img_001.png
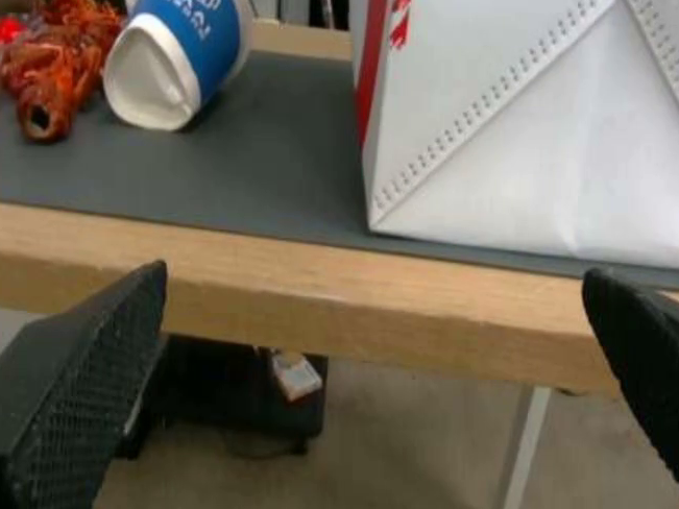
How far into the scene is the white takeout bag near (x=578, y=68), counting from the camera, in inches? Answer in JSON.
{"result_in": 8.6}
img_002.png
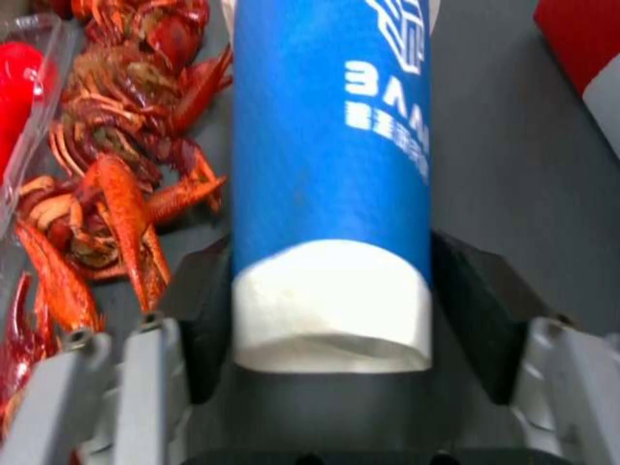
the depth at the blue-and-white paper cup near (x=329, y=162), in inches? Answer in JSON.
{"result_in": 3.3}
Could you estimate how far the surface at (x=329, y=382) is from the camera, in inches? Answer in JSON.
{"result_in": 4.4}
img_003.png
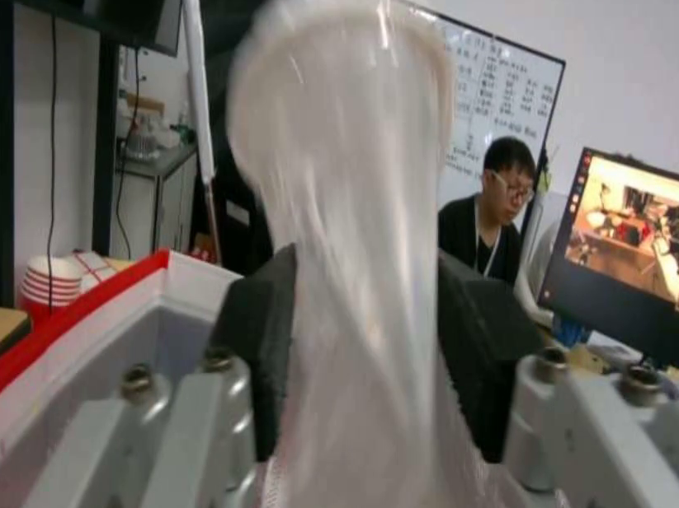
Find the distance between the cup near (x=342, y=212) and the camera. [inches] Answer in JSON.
{"result_in": 5.0}
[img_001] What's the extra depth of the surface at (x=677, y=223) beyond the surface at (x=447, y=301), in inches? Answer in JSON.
{"result_in": 1.3}
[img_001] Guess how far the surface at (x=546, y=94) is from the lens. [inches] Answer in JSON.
{"result_in": 8.7}
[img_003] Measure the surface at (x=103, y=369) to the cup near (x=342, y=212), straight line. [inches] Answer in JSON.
{"result_in": 6.5}
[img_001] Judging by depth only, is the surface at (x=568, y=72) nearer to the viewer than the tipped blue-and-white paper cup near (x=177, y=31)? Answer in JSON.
{"result": true}
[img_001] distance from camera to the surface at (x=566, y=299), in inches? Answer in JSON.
{"result_in": 8.4}
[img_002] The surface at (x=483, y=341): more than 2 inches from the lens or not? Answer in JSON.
{"result": true}
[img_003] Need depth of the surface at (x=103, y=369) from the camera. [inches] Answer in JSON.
{"result_in": 8.4}
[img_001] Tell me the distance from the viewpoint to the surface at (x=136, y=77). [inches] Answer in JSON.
{"result_in": 12.8}
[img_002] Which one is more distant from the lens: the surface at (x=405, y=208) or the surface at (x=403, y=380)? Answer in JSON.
{"result": "surface at (x=403, y=380)"}
